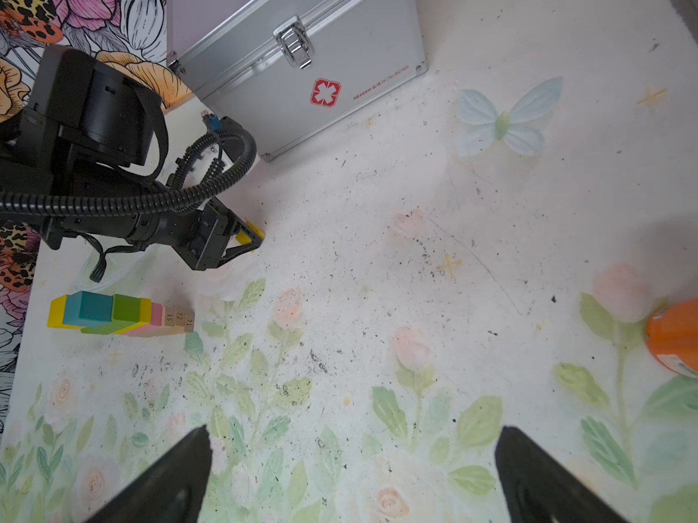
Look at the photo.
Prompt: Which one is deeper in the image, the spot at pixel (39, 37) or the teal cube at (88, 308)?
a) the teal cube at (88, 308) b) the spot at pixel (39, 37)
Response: b

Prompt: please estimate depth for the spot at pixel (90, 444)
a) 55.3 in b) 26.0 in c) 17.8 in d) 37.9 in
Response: c

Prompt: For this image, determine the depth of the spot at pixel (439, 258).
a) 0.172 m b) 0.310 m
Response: b

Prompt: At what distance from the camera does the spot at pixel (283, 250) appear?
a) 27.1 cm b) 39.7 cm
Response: b

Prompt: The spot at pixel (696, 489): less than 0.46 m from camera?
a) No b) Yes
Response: b

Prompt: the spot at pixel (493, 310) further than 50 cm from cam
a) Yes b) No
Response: b

